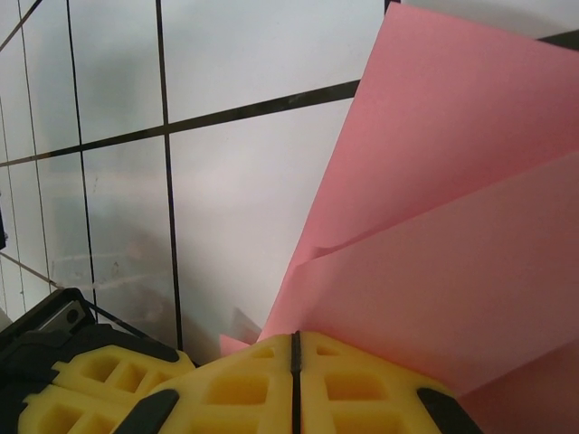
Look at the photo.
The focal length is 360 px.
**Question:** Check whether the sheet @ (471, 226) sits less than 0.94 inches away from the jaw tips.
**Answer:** no

